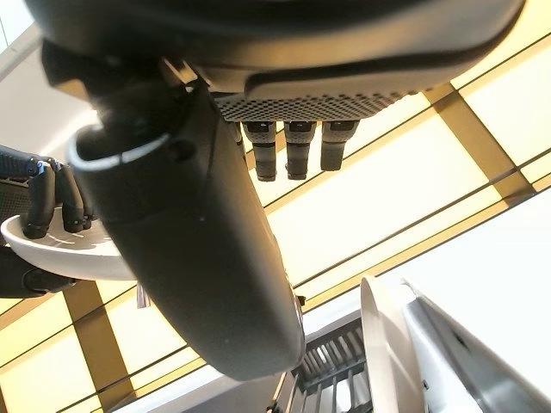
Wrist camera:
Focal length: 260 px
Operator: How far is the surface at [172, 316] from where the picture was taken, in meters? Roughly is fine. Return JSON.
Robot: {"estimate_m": 0.07}
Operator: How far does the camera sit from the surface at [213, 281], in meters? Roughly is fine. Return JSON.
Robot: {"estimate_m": 0.06}
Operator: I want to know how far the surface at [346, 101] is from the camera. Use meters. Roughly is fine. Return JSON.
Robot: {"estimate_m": 0.08}
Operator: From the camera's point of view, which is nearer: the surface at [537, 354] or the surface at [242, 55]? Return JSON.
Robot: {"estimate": "surface at [242, 55]"}
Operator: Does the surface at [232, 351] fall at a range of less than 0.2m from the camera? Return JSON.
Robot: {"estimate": true}
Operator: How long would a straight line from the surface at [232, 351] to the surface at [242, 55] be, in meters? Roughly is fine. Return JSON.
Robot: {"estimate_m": 0.08}
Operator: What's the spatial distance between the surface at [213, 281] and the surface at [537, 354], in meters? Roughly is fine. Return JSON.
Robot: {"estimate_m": 0.24}
